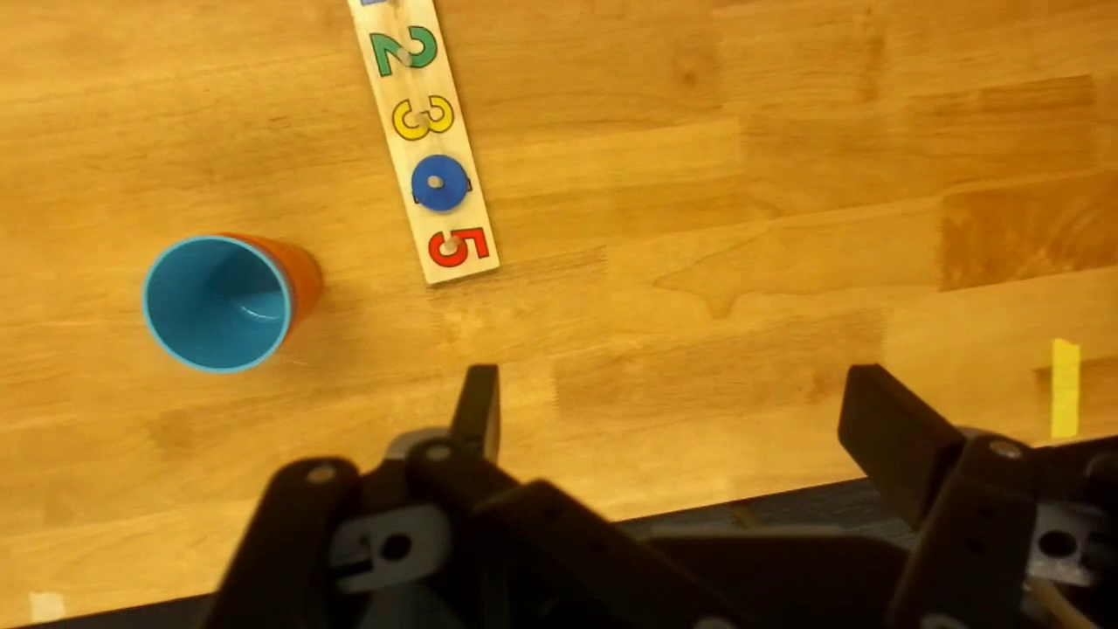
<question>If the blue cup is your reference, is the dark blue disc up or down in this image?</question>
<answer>up</answer>
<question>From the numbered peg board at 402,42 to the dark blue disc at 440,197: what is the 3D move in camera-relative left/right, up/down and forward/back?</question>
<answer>right: 2.3cm, then down: 10.2cm, then forward: 1.4cm</answer>
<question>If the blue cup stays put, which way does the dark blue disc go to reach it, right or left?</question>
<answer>left</answer>
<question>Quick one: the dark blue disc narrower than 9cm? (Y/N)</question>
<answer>Y</answer>
